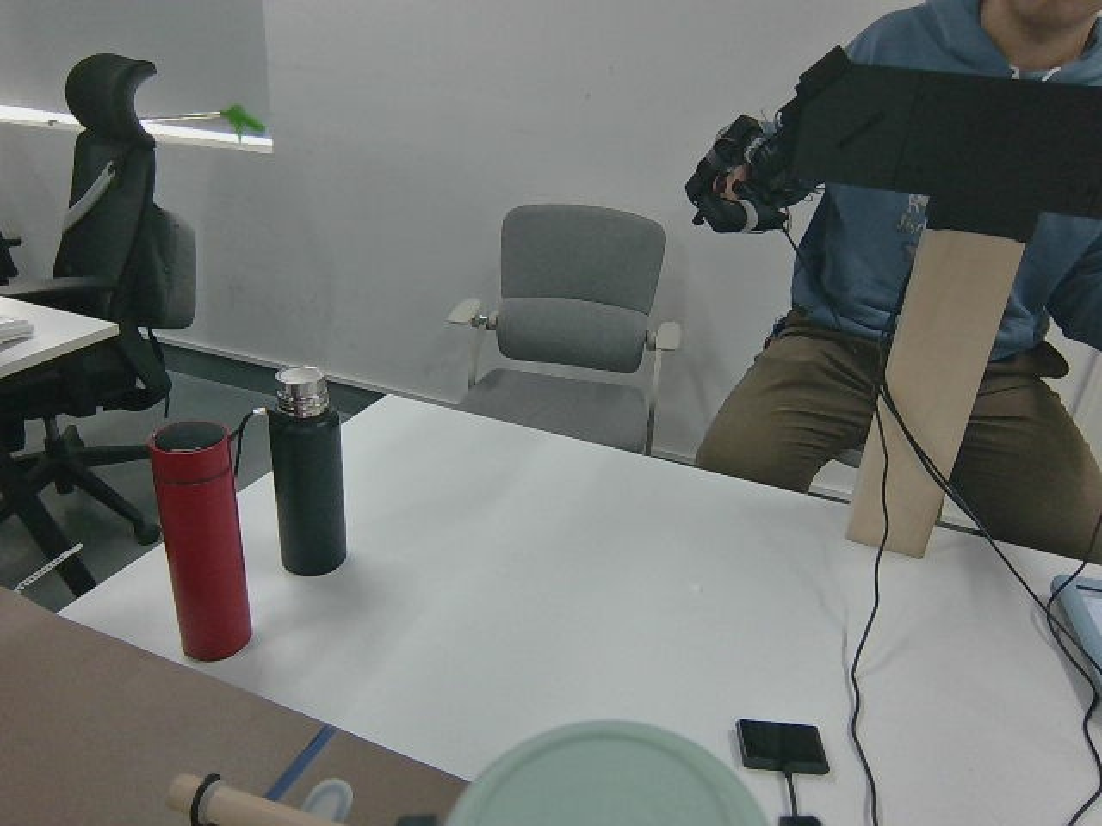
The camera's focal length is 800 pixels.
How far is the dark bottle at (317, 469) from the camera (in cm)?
80.0
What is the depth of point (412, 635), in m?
0.805
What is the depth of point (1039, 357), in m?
1.278
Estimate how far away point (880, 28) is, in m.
1.133
